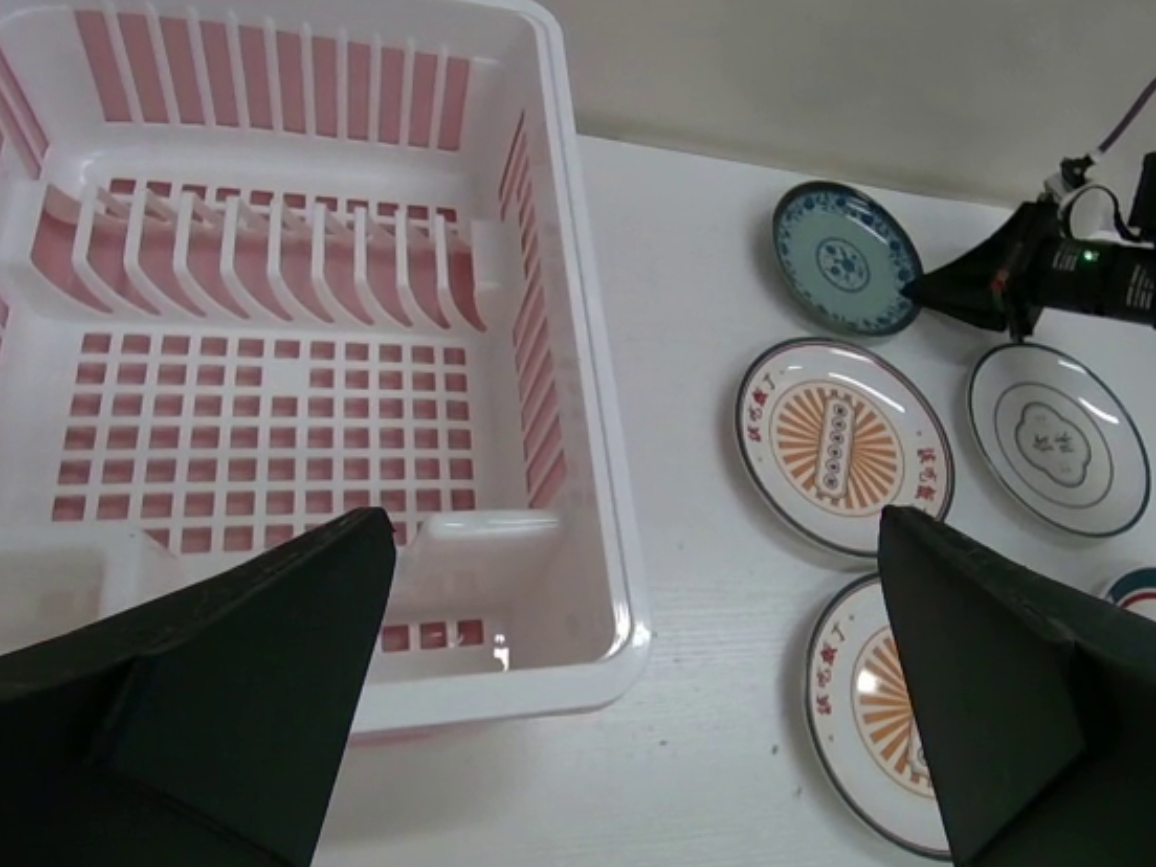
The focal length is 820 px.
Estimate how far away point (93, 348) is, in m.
0.455
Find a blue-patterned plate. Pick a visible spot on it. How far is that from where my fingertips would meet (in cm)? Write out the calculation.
Where the fingertips would meet: at (629, 524), depth ~ 14.9 cm
Blue-patterned plate: at (849, 260), depth ~ 70.8 cm
Forward = object depth - fingertip depth = 70.8 - 14.9 = 55.9 cm
Right of the fingertips ~ 16.8 cm
Down from the fingertips ~ -16.7 cm
Total distance = sqrt(forward**2 + right**2 + down**2) = sqrt(55.9**2 + 16.8**2 + (-16.7)**2) = 60.7 cm
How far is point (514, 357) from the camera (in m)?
0.508
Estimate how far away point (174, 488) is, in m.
0.435
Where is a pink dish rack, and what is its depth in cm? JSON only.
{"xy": [294, 296], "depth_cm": 50.6}
